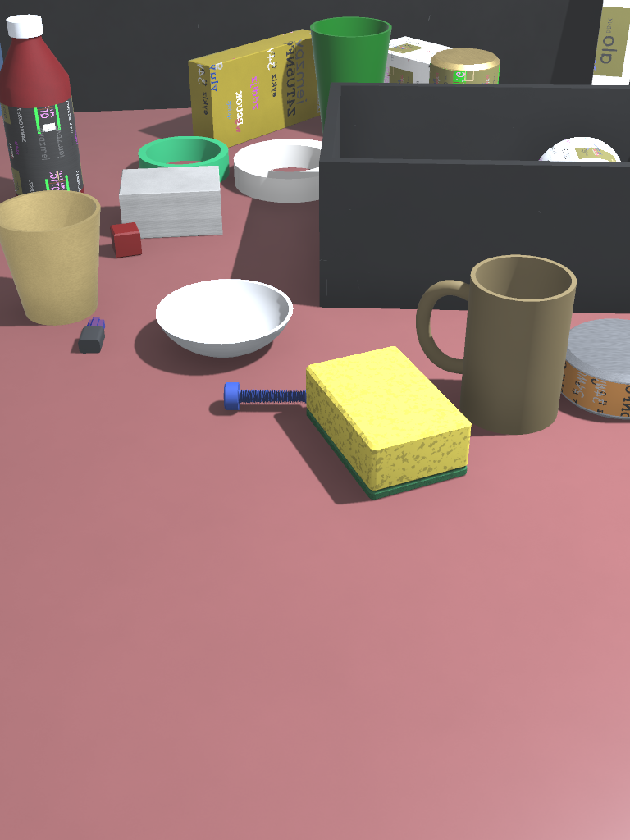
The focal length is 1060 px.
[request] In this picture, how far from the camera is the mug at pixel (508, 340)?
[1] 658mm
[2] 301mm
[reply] [1]
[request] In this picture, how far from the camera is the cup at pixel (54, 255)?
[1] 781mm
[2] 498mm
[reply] [1]
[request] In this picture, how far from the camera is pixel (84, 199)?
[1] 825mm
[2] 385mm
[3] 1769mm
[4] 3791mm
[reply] [1]
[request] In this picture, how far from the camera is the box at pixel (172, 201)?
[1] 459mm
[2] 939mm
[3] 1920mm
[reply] [2]
